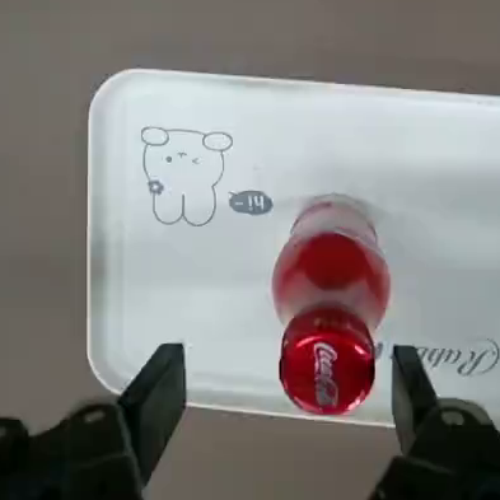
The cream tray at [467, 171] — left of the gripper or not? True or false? False.
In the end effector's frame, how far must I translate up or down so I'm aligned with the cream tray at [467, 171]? 0.051 m up.
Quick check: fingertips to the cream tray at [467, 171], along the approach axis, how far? About 0.164 m.
